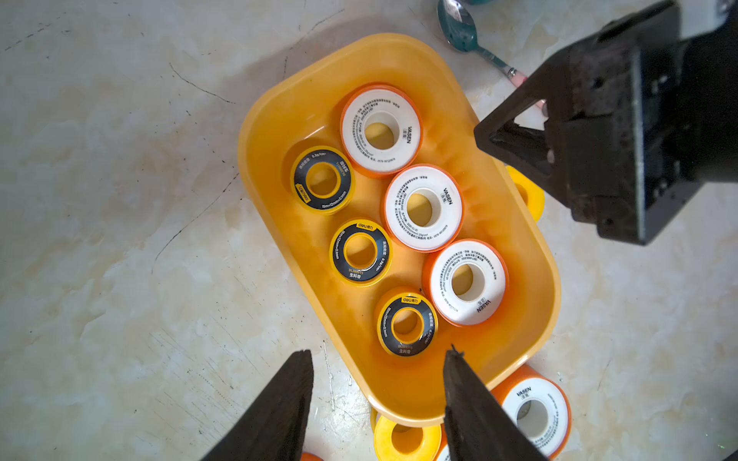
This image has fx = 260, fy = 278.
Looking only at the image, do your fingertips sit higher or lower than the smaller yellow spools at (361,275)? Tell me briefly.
In the image, the fingertips appear lower than the smaller yellow spools at (361,275).
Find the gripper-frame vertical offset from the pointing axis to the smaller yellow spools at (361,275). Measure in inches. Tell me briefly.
It's 2 inches down.
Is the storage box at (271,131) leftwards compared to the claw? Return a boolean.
true
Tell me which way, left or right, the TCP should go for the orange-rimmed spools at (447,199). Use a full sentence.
For alignment with the orange-rimmed spools at (447,199), the direction of travel is right.
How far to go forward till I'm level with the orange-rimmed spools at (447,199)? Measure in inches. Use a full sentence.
Along the gripper's pointing direction, the orange-rimmed spools at (447,199) lies ahead of the fingertips by 6 inches.
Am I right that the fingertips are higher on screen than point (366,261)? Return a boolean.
False.
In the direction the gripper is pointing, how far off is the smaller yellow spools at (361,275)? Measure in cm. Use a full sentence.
In the gripper's forward direction, the gap from the tips to the smaller yellow spools at (361,275) measures 11 centimeters.
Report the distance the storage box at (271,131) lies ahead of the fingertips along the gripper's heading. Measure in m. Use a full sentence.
Ignoring sideways offset, the storage box at (271,131) is ahead of the fingertips along the gripper's axis by 0.13 meters.
